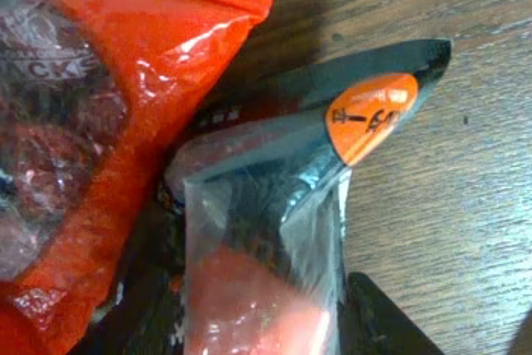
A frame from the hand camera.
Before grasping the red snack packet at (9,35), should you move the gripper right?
Nope
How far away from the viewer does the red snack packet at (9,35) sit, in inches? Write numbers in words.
Four inches
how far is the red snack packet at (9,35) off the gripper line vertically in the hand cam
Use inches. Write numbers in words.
Up two inches
